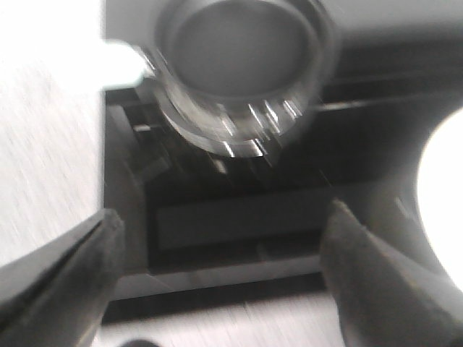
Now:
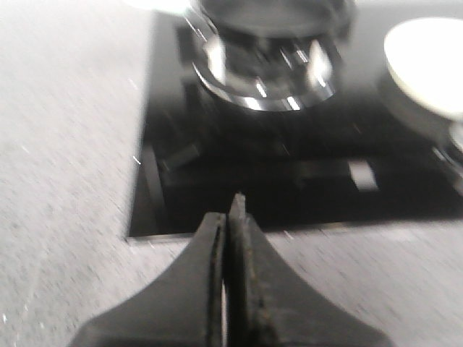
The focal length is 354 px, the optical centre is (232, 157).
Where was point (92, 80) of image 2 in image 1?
[36, 106]
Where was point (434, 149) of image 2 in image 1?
[396, 199]
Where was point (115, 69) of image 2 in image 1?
[60, 86]
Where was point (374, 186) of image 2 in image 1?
hidden
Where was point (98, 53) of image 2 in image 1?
[38, 59]
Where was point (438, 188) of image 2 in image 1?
hidden
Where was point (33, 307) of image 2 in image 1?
out of view
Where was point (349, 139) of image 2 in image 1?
[314, 188]
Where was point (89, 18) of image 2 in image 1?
out of view
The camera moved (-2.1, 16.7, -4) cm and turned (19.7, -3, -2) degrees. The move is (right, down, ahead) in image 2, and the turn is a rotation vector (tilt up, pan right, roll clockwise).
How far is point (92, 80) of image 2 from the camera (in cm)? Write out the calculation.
In image 1: (36, 106)
Lens distortion: small
Without the rotation = (36, 106) rotated by (-19.7, 3, 2) degrees = (58, 222)
Shift in y = 222 - 80 = 142 px
Pixels from centre = 222 - 157 = 65 px
Depth = (focal length * move down - pixels from centre * move ahead) / shift = (354 * 16.7 - 65 * (-4)) / 142 = (5911.8 - (-260)) / 142 = 6171.8 / 142 = 43.5 cm
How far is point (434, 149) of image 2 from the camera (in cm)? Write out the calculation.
In image 1: (396, 199)
Lens distortion: small
Without the rotation = (396, 199) rotated by (-19.7, 3, 2) degrees = (436, 344)
Shift in y = 344 - 149 = 195 px
Pixels from centre = 344 - 157 = 187 px
Depth = (focal length * move down - pixels from centre * move ahead) / shift = (354 * 16.7 - 187 * (-4)) / 195 = (5911.8 - (-748)) / 195 = 6659.8 / 195 = 34.2 cm
